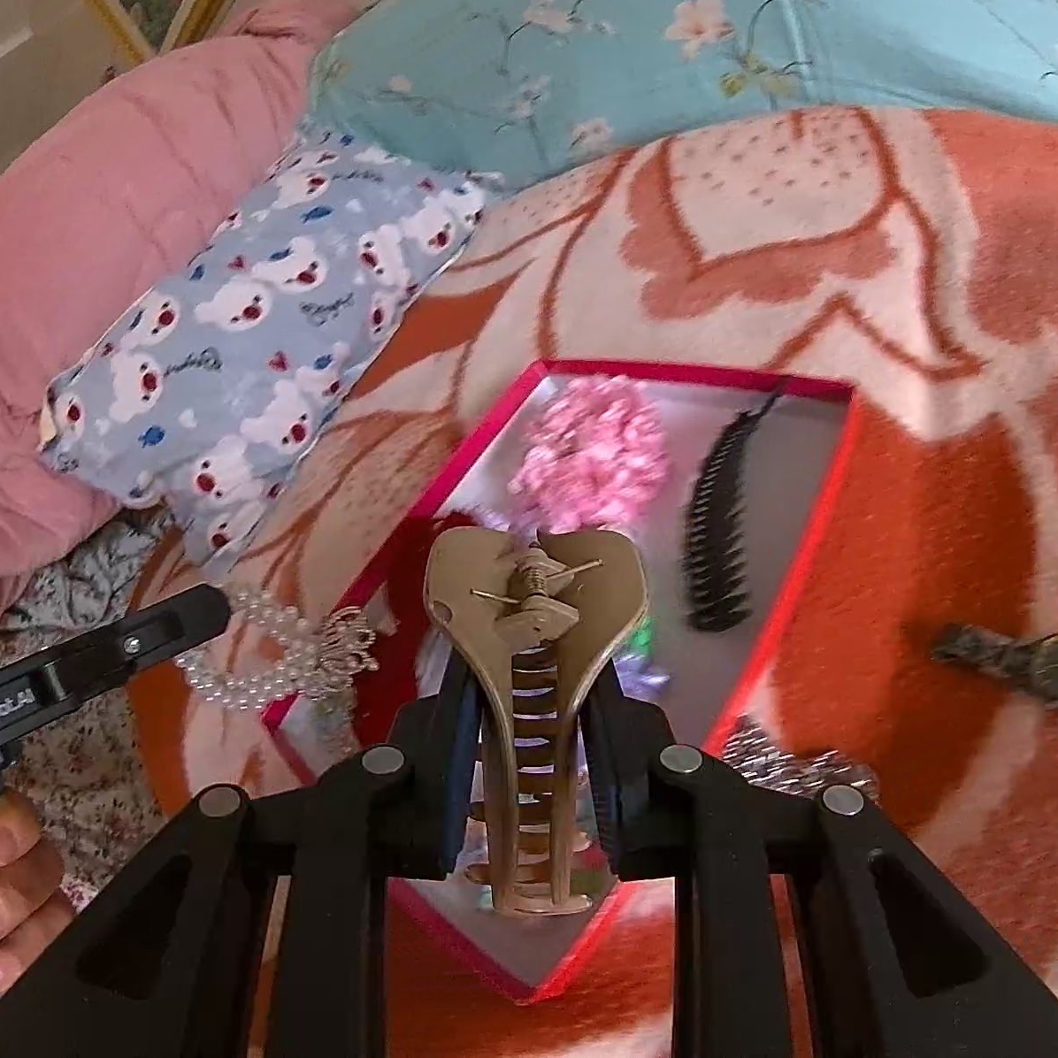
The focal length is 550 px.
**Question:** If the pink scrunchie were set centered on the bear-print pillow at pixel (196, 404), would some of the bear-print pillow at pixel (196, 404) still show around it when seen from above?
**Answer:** yes

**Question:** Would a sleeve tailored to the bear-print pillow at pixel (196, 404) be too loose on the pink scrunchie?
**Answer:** yes

